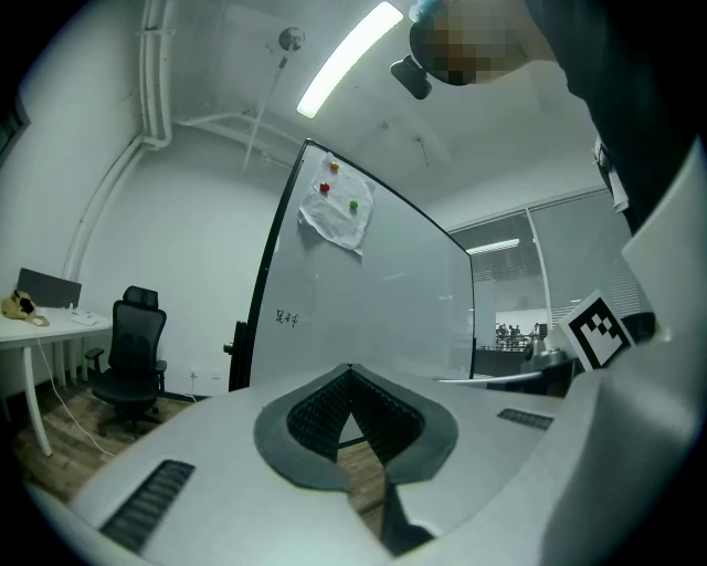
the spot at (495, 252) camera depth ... 1.59 metres.
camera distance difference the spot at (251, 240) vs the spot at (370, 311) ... 1.39 metres.
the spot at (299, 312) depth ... 0.36 metres.
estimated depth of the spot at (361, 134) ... 1.95 metres.
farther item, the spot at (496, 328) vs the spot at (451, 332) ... The spot at (496, 328).
